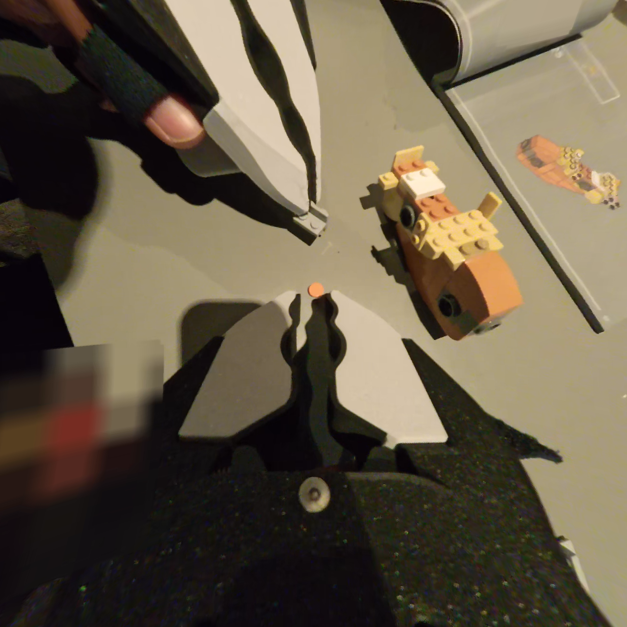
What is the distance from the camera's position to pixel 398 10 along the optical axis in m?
0.193

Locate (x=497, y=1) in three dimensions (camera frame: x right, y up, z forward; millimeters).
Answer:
(108, 183, 155)

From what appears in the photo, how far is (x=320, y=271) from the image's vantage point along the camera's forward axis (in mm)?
153

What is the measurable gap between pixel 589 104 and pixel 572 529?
27.3 centimetres

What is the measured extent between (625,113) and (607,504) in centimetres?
25.8

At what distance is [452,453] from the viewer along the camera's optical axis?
6.1 cm

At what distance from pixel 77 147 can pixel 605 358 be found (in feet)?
1.103

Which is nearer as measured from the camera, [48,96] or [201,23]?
[201,23]

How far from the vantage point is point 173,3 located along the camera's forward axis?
3.11 inches

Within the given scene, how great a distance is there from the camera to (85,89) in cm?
16.2

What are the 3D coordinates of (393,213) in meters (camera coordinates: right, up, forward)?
(0.046, 0.058, 0.152)

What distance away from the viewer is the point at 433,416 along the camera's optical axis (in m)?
0.068

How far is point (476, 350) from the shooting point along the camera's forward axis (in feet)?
0.496

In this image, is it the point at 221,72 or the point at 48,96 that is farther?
the point at 48,96

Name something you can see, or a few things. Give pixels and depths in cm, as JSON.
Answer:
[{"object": "tiny round orange stud", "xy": [315, 290], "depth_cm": 14.9}, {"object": "small grey brick", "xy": [310, 222], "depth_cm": 13.8}, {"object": "half-built lego model", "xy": [451, 244], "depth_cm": 11.6}]

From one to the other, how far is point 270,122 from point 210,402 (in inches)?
4.19

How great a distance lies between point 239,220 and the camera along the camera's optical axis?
15.5 cm

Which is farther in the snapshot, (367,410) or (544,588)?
(367,410)
